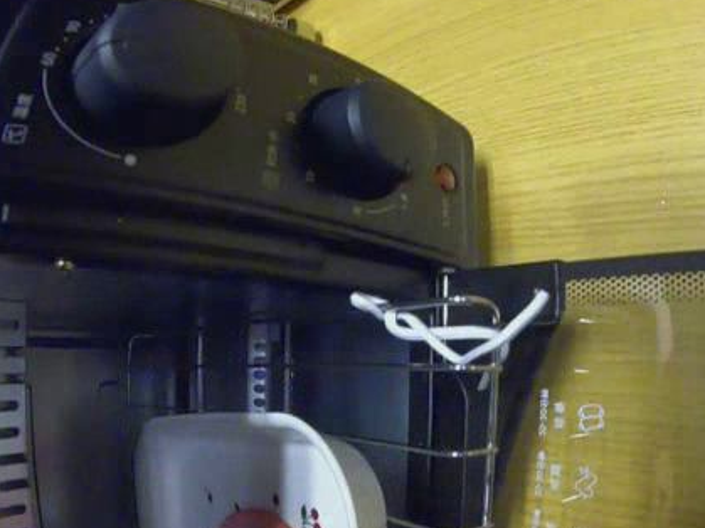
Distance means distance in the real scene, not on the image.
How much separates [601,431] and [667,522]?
4.2 cm

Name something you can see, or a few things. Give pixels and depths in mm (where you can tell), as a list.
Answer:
- plate [243, 493]: 178 mm
- open toaster oven [192, 342]

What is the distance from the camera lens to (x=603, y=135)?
190 millimetres

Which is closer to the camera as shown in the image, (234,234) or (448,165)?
(234,234)

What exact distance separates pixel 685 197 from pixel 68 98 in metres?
0.180

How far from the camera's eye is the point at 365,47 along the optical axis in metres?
0.293

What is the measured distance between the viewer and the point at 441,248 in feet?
0.553

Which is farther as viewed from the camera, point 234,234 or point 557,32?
point 557,32

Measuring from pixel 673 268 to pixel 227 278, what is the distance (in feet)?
0.446

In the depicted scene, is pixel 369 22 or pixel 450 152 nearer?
pixel 450 152

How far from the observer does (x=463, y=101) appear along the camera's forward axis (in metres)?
0.239

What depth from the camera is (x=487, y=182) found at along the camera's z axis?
0.222m

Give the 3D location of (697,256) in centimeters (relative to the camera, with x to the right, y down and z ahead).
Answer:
(10.9, -1.0, 15.5)

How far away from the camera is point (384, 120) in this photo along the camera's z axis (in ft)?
0.460

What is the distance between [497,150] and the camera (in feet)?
0.728

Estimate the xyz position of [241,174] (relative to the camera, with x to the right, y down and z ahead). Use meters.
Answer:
(-0.025, -0.024, 0.122)

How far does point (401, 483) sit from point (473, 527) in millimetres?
29

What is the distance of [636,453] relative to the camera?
15.2 centimetres
